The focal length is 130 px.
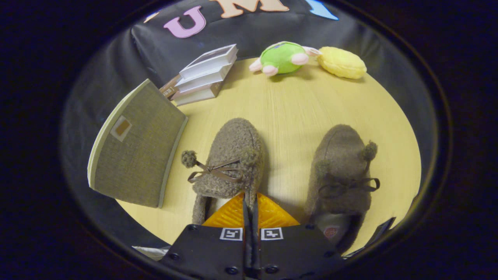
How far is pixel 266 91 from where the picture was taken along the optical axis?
0.972 feet

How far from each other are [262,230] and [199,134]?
0.27 m

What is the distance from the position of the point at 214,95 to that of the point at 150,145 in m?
0.23

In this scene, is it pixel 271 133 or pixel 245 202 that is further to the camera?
pixel 271 133

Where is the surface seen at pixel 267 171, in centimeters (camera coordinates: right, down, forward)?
(2.5, 4.8, 19.8)

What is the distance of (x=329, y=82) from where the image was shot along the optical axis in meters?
0.26

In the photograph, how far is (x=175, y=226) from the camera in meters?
0.17

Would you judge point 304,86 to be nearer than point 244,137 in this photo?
No

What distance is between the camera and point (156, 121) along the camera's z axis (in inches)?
8.37

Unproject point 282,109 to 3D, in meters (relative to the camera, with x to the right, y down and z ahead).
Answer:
(0.063, -0.085, 0.253)

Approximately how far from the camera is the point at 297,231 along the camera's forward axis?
0.198ft

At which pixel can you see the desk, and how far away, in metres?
[288, 104], 0.256 metres

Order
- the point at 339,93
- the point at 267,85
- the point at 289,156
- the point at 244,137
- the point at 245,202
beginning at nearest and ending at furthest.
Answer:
the point at 245,202, the point at 244,137, the point at 289,156, the point at 339,93, the point at 267,85

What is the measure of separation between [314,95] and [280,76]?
0.14 metres

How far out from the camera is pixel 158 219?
0.19 meters

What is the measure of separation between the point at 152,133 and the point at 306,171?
30.0 centimetres

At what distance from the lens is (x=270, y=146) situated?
0.22m

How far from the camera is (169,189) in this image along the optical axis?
221mm
